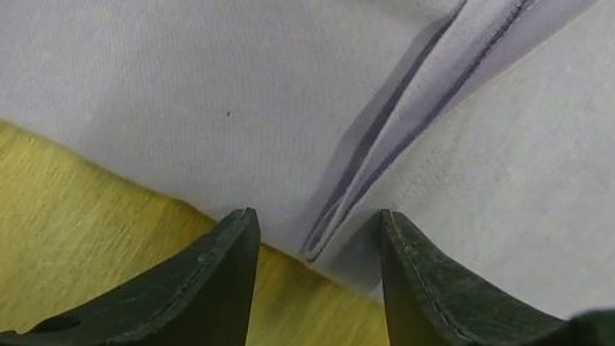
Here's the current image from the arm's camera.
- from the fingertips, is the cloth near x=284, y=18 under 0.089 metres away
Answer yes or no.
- yes
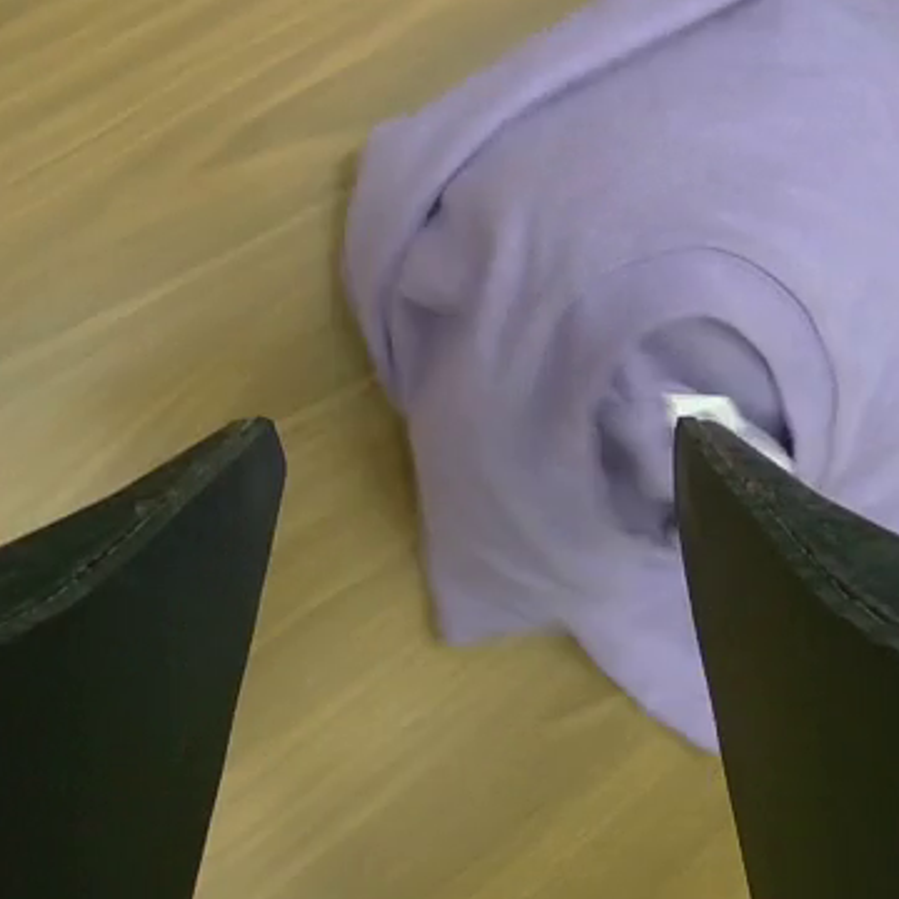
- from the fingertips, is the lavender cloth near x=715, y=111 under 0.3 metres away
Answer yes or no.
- yes
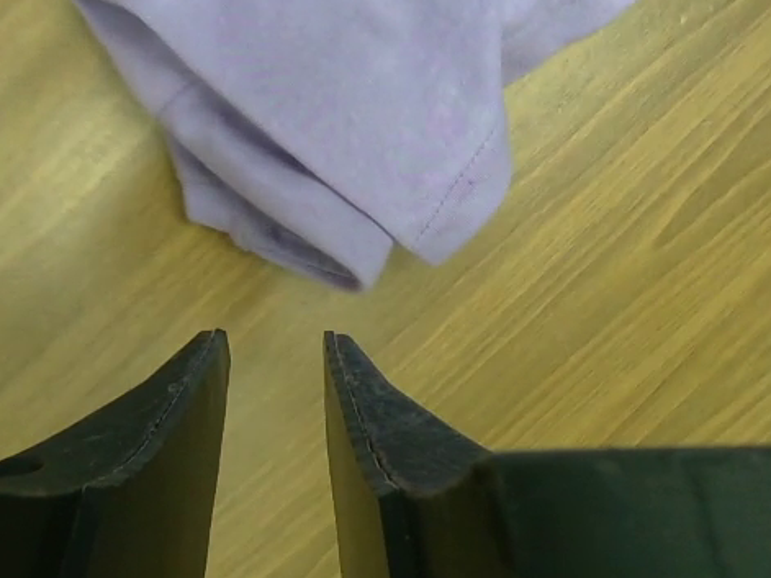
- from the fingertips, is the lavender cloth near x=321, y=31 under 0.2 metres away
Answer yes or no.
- yes
